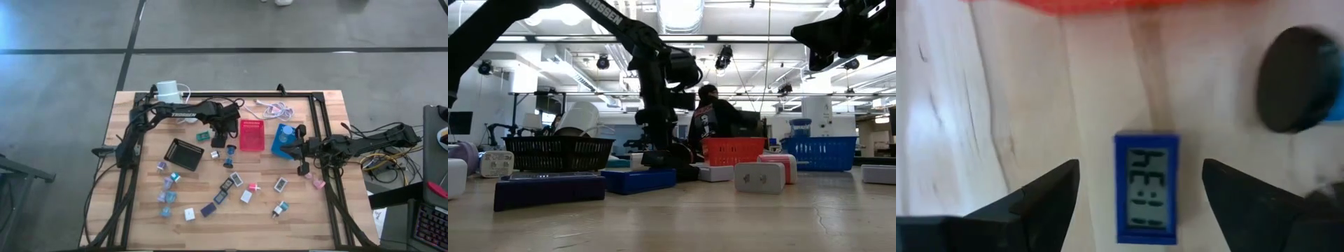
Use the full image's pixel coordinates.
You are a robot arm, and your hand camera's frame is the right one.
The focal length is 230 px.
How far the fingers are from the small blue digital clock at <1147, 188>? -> Approximately 2.0 cm.
